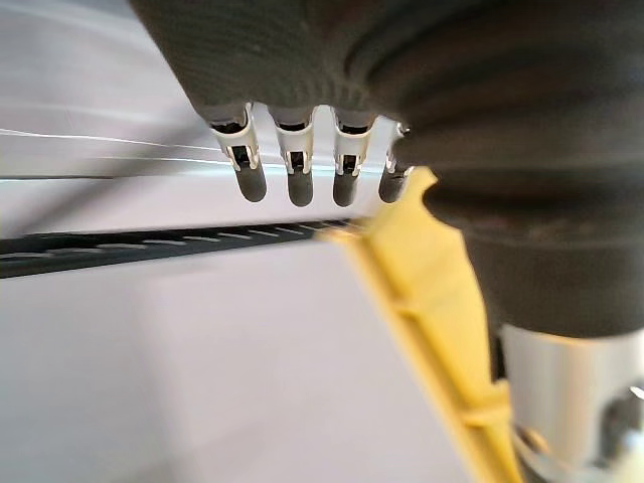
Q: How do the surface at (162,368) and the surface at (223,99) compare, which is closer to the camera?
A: The surface at (223,99).
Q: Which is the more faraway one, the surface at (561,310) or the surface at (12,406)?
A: The surface at (12,406).
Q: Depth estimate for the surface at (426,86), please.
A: 2.2 in.
